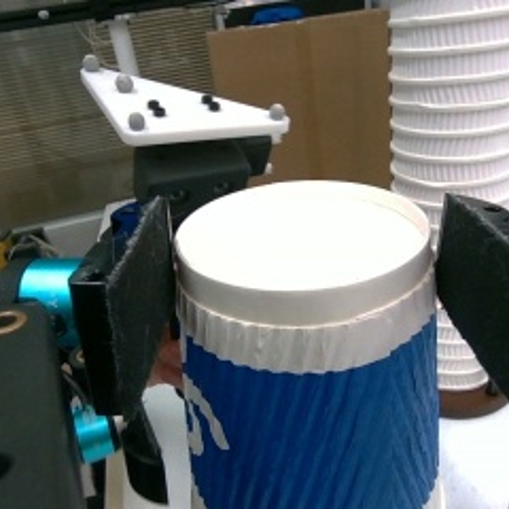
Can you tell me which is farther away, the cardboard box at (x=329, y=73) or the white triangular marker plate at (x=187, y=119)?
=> The cardboard box is further away.
